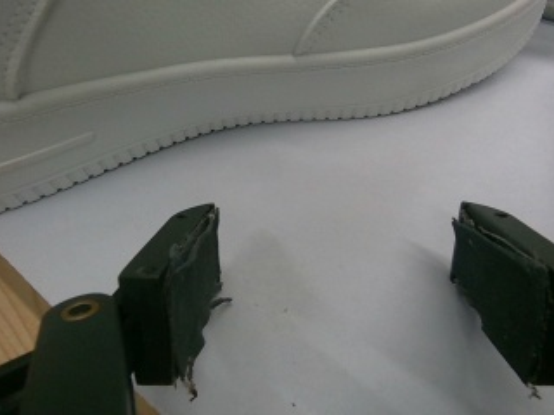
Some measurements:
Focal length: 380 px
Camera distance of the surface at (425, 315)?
0.097 m.
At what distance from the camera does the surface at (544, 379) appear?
0.060 m.
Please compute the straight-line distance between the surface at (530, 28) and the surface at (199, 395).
0.185 m.
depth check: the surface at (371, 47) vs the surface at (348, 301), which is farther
The surface at (371, 47).
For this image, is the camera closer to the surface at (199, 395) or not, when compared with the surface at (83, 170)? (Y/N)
Y.
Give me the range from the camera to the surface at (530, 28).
0.152 m.
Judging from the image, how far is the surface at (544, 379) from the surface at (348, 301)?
0.048 m.
